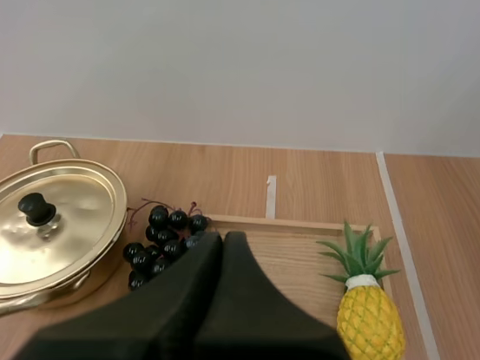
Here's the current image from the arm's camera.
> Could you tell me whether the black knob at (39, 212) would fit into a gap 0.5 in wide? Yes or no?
no
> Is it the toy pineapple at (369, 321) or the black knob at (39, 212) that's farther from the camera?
the black knob
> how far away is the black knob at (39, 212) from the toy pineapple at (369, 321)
325 mm
